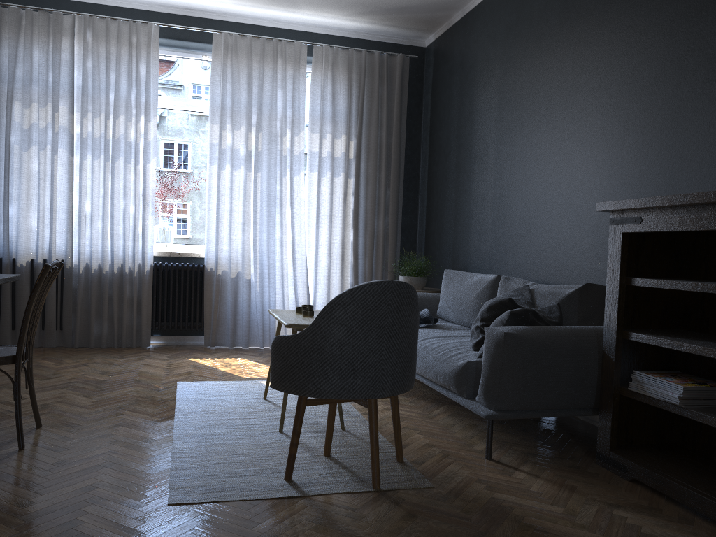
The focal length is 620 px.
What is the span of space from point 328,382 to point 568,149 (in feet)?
7.65

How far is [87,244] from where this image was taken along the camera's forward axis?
5248 mm

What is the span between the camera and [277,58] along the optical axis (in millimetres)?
5532

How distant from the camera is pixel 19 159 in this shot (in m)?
5.09

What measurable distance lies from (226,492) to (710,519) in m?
1.76

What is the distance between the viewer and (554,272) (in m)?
3.88

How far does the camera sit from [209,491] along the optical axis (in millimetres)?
2297

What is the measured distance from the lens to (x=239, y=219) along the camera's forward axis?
557 centimetres

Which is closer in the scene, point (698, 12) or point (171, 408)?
point (698, 12)

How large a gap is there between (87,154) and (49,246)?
829 mm

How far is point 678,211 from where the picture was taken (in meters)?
2.35

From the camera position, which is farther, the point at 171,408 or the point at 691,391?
the point at 171,408

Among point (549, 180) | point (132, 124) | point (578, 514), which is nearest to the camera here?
point (578, 514)

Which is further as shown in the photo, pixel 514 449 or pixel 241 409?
pixel 241 409

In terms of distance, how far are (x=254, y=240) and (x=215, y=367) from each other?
4.48 feet

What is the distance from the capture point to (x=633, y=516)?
2.23 metres

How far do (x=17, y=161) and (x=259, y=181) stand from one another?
77.7 inches

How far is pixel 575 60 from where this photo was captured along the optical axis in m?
3.72

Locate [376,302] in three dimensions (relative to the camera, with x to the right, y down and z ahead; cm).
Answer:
(7, 9, 229)

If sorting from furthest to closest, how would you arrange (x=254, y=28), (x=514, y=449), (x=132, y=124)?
(x=254, y=28), (x=132, y=124), (x=514, y=449)

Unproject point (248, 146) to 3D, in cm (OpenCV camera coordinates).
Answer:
(-97, -117, 551)

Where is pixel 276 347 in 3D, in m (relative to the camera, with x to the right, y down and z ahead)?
(-0.32, 0.27, 2.43)

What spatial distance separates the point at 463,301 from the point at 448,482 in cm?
189
